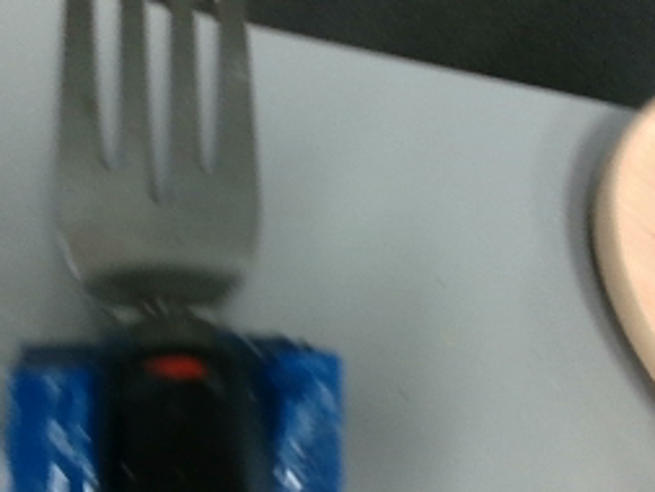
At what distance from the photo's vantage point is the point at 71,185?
16.9 centimetres

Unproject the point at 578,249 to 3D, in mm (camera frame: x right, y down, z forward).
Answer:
(64, 1, 204)

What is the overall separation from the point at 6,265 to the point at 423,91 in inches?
4.34

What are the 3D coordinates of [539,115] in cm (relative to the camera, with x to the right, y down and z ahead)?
(5.8, -3.5, 21.6)

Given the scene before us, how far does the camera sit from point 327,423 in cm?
12.6

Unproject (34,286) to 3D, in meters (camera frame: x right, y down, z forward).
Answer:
(-0.059, 0.008, 0.160)

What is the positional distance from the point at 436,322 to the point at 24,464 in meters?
0.100

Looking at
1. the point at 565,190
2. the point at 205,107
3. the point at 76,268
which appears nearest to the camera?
the point at 76,268

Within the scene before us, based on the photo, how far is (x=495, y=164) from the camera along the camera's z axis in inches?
8.08

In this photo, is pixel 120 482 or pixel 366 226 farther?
pixel 366 226

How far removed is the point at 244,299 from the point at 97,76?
0.060m

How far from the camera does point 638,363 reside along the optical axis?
7.72 inches

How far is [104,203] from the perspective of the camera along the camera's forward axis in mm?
169

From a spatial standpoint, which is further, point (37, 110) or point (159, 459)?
point (37, 110)

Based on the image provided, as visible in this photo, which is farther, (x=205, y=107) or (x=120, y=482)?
(x=205, y=107)

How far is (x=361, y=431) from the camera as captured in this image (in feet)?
0.555

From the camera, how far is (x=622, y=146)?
0.203m

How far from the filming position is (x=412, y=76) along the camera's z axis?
20.8 cm

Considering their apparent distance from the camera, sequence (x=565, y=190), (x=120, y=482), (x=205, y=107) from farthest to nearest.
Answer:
(x=565, y=190)
(x=205, y=107)
(x=120, y=482)

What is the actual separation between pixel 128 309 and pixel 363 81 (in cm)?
8.5

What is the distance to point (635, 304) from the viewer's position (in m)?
0.187

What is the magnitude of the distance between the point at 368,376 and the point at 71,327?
0.064 metres

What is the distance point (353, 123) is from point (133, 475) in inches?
4.33
